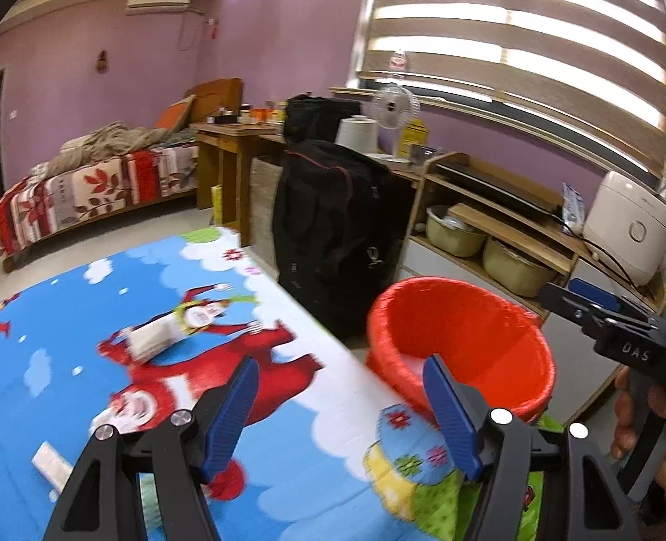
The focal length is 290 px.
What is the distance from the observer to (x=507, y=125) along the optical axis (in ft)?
2.52

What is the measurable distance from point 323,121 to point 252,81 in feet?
4.44

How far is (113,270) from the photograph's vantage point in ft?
1.31

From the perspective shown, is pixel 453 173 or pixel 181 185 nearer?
pixel 453 173

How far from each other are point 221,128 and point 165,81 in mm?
2265

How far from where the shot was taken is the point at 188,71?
2.58 m

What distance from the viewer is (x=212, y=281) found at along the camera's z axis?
1.361 feet

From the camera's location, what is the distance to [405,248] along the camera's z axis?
919 mm

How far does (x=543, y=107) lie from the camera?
27.37 inches

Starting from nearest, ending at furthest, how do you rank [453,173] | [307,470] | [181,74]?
1. [307,470]
2. [453,173]
3. [181,74]

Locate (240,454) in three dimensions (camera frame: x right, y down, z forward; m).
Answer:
(-0.083, 0.159, 0.206)

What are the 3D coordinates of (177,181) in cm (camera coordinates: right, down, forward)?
(-121.1, -71.0, 194.1)

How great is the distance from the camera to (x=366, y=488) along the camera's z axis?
0.631 ft

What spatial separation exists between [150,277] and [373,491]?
42.9 cm

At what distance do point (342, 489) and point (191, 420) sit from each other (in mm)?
192

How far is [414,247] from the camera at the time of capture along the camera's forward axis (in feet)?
2.92

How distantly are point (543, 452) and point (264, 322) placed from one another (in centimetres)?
33.8

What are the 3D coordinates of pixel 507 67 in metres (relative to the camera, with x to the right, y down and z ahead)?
(0.641, -0.777, 0.729)

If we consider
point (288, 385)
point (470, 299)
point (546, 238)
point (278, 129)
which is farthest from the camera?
point (278, 129)

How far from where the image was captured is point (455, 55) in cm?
86.0

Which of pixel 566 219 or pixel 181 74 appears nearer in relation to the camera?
pixel 566 219

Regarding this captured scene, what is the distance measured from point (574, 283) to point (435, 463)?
22.1 cm

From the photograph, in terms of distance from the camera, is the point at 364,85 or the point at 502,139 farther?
the point at 364,85
